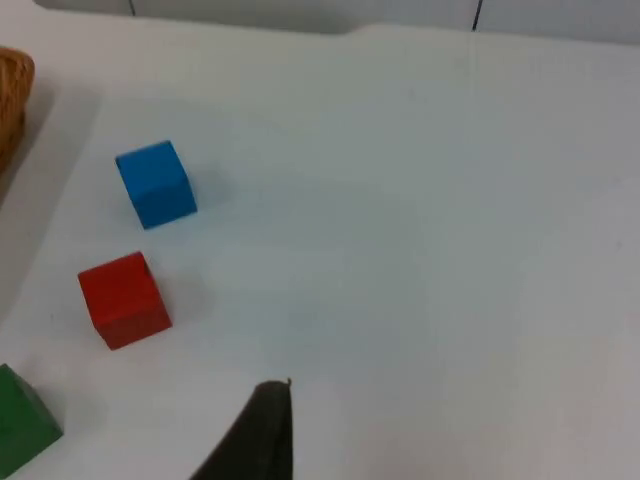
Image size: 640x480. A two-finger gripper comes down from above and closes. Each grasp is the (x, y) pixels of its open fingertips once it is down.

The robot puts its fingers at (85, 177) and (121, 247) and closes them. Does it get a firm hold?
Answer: No

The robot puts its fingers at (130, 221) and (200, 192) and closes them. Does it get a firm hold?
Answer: Yes

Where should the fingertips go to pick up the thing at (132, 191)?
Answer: [[118, 204], [197, 177]]

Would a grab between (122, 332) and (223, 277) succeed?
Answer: No

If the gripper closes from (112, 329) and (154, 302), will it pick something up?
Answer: No

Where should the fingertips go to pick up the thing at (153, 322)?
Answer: [[83, 324], [174, 288]]

